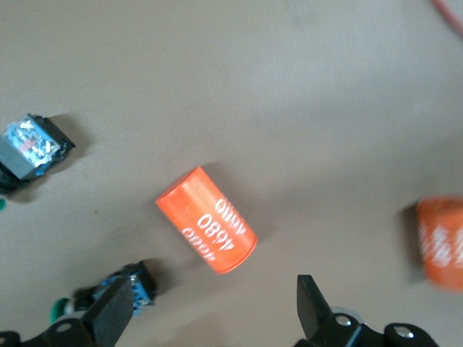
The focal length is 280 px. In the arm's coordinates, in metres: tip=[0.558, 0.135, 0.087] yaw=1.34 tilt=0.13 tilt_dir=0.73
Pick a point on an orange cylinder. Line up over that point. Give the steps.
Orange cylinder: at (195, 205)
Going straight down, the gripper lands at: (213, 244)
Error right in the picture ≈ -0.012 m
Error up in the picture ≈ 0.032 m
Picture right, in the arm's axes = (cos(yaw), sin(yaw)) = (cos(1.34), sin(1.34)) = (0.229, 0.973)
Picture up, in the arm's axes = (-sin(yaw), cos(yaw)) = (-0.973, 0.229)
Move = error right × picture right + error up × picture up = -0.012 × (0.229, 0.973) + 0.032 × (-0.973, 0.229) = (-0.034, -0.004) m
Goal = tip + move = (0.558, 0.135) + (-0.034, -0.004) = (0.524, 0.131) m
Distance to move = √((-0.034)² + (-0.004)²) = 0.034 m
Lined up before the move (within 0.02 m)? 0.034 ≥ 0.02, so no
